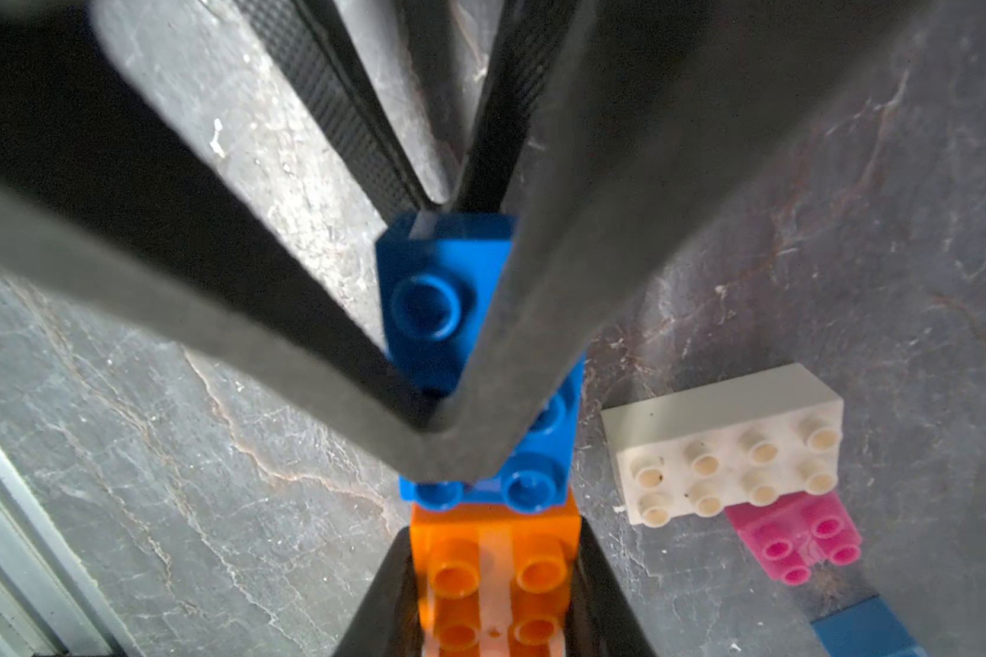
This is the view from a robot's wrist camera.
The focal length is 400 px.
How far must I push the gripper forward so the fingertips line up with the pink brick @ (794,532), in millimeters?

28 mm

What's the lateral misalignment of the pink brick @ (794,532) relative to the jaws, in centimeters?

Right 10.3 cm

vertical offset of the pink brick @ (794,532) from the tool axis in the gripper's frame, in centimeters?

Down 2.7 cm

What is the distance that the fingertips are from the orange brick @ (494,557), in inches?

0.6 in

